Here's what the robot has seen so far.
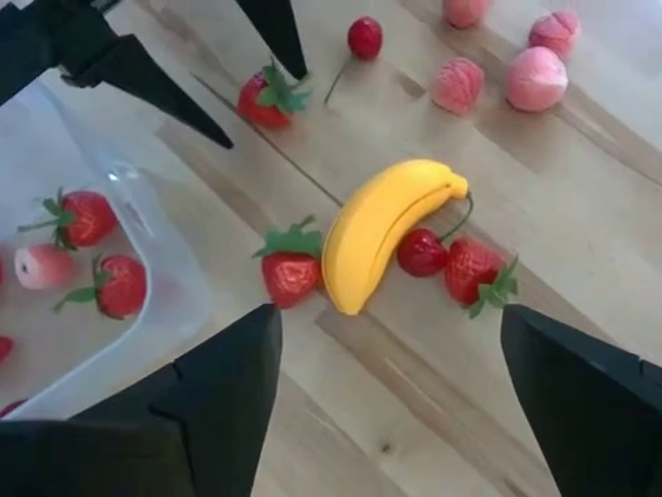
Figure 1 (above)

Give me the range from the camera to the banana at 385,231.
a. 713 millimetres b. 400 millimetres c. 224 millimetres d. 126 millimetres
c
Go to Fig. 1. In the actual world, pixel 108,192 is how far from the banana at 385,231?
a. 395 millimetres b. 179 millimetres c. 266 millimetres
b
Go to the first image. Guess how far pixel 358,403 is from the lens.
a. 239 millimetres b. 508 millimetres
a
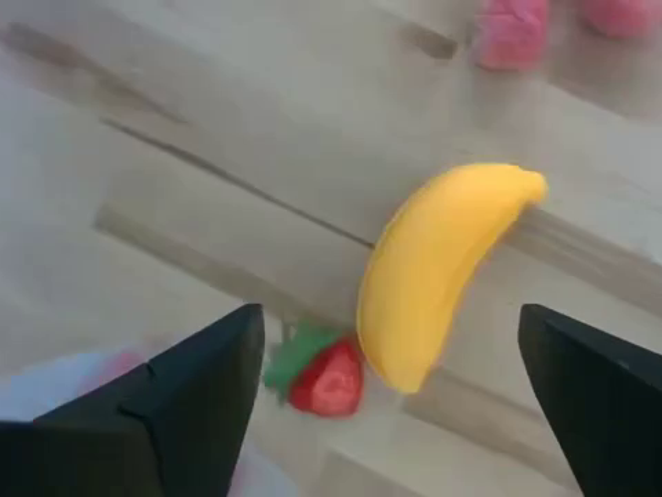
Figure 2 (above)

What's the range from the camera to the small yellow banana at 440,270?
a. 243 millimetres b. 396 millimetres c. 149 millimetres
c
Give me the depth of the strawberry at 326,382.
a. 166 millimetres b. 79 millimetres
a
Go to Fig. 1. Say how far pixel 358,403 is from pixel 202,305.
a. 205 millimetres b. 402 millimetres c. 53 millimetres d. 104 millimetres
d
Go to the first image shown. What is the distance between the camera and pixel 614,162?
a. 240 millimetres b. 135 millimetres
a
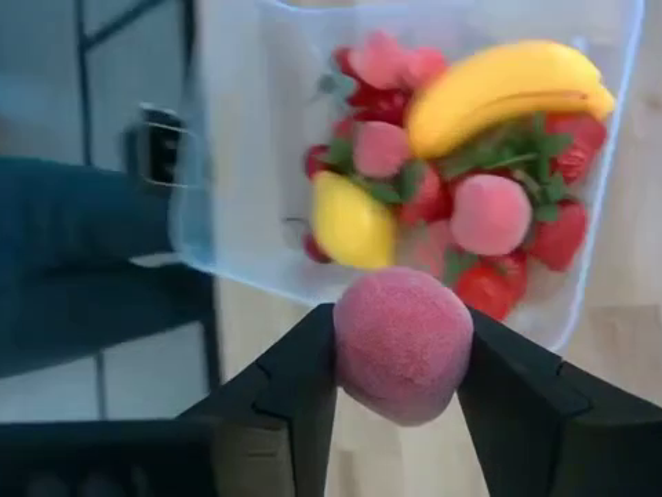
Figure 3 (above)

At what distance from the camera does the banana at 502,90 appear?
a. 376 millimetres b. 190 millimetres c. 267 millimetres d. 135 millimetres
b
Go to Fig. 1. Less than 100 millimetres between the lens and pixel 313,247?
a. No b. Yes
a
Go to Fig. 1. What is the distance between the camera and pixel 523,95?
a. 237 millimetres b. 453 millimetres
a
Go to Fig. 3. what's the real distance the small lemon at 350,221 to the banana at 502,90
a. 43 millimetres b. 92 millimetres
b
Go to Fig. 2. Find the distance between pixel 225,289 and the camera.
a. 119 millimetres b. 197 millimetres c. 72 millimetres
b
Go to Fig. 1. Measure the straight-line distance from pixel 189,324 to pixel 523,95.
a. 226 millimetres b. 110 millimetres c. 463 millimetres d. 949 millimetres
a
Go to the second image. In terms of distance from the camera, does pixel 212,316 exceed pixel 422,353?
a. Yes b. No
a
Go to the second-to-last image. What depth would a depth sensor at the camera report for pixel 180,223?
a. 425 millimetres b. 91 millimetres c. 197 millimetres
c
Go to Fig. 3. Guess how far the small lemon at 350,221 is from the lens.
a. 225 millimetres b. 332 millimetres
a
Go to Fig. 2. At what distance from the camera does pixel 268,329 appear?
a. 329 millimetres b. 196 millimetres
b
